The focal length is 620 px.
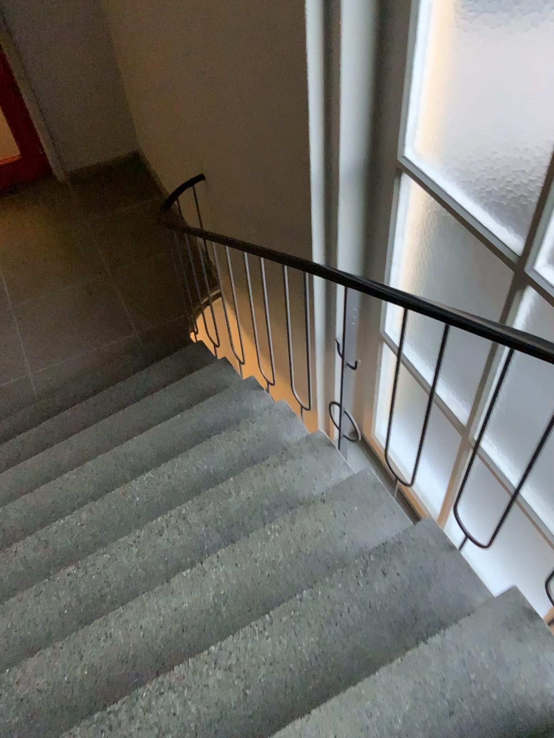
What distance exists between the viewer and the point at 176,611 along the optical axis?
6.38ft

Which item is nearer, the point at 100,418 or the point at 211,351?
the point at 100,418

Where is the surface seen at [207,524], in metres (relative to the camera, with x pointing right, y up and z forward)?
(-0.25, -0.61, 2.31)

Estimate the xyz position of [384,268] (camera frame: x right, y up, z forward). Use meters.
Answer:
(0.43, 0.37, 2.47)

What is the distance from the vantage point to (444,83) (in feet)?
6.43

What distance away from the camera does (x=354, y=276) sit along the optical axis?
2.21 m

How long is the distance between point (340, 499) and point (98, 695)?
97 cm

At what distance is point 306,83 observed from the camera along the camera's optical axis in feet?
6.56

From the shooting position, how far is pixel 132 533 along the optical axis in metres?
2.38

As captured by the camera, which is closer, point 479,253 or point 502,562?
point 479,253

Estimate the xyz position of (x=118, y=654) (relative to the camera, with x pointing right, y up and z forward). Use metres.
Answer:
(-0.48, -0.89, 1.88)

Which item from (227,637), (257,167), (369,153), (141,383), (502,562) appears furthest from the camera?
(141,383)

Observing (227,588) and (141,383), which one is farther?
(141,383)

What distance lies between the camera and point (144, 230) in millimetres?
4875

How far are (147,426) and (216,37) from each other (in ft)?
5.97

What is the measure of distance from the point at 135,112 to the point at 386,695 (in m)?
4.40

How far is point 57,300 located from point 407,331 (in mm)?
2878

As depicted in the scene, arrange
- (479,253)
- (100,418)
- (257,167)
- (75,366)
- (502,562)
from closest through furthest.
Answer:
1. (479,253)
2. (502,562)
3. (257,167)
4. (100,418)
5. (75,366)

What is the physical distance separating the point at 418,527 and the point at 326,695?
58 cm

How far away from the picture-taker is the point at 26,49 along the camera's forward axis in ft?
15.6

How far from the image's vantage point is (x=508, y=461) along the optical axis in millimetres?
2150

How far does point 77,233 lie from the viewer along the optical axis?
4.95 m

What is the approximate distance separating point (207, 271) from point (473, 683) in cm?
267
